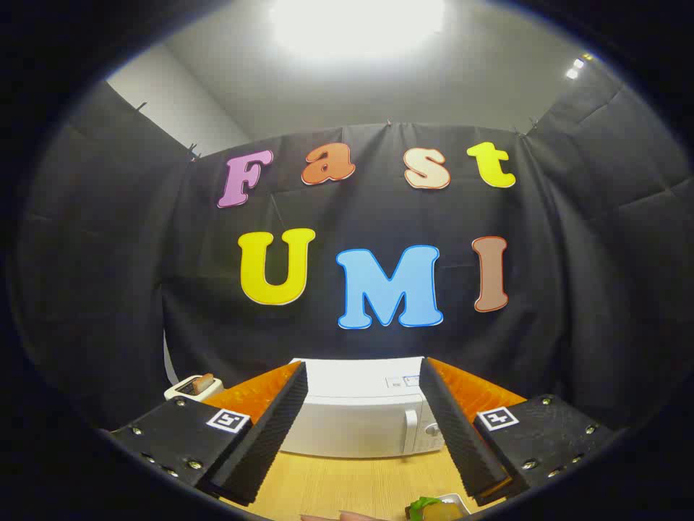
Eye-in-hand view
> Point to a vertical handle, then give the depth in cm.
(410, 428), 34.2 cm
